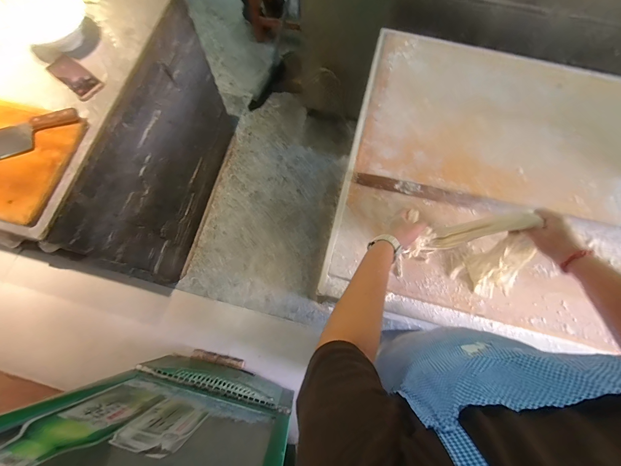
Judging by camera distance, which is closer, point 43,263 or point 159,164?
point 159,164

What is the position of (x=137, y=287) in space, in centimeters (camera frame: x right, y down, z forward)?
(-88.9, 28.2, 145.0)

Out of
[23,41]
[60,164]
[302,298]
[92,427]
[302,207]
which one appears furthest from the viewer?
[302,207]

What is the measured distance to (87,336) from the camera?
1.38 m

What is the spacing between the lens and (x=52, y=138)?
0.75m

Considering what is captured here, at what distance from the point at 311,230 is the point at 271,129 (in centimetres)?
67.0

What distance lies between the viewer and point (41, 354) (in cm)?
136.2

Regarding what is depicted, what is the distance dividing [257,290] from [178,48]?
41.68 inches

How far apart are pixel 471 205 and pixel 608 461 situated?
609 millimetres

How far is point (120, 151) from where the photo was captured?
34.91 inches

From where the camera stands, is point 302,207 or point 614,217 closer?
point 614,217

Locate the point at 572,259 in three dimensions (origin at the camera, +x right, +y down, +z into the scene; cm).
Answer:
(45.3, 4.6, 48.9)

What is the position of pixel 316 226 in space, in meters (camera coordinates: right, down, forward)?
(0.033, -0.036, 1.537)

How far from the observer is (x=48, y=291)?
1449mm

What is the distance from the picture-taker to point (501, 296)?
2.226ft

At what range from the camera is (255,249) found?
1489 millimetres

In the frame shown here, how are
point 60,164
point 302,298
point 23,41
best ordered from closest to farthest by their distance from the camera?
point 60,164 → point 23,41 → point 302,298

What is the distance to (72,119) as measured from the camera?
0.76 meters

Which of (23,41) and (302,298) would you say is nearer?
(23,41)

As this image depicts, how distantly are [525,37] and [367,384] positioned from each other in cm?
132.1

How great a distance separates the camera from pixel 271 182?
1.60m

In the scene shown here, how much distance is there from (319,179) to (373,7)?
791 millimetres

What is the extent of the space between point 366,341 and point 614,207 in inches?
32.56
